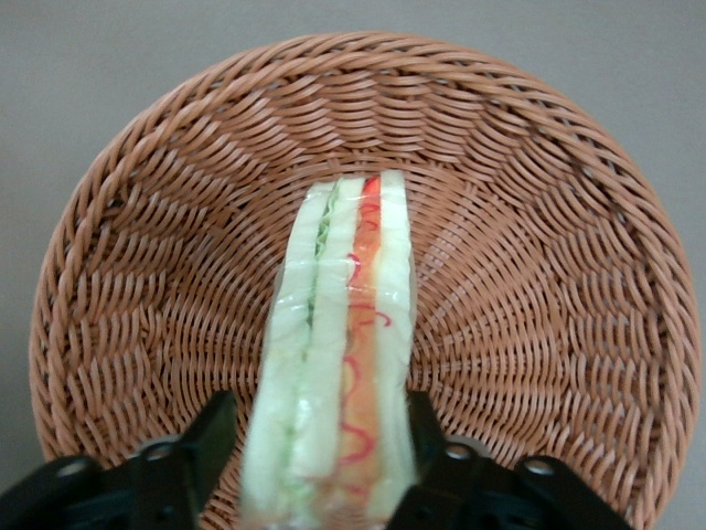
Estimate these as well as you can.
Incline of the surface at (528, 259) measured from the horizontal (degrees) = 2
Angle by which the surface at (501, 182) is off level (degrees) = 57
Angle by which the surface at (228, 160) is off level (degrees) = 57
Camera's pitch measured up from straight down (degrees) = 7
